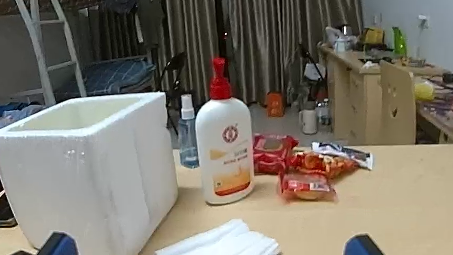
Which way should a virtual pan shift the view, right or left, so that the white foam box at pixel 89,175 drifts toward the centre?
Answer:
left
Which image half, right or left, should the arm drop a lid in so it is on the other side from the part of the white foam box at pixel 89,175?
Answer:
right
